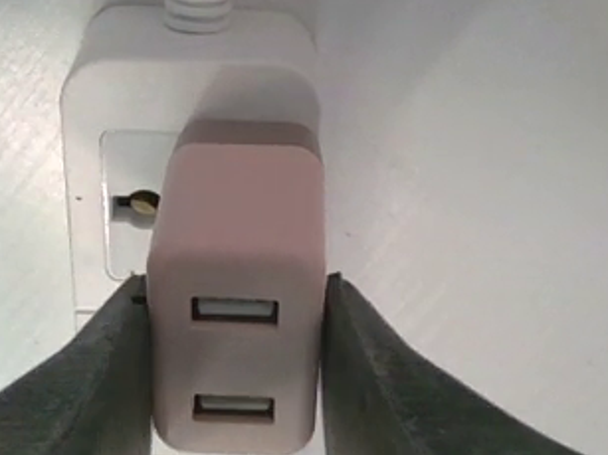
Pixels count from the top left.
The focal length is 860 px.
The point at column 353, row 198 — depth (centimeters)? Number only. 20.1
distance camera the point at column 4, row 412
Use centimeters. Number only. 8.8
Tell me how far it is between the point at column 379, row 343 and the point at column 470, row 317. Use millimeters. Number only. 113
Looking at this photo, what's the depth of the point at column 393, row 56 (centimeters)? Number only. 18.3
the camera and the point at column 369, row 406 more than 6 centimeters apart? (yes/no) Yes
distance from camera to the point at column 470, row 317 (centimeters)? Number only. 22.1
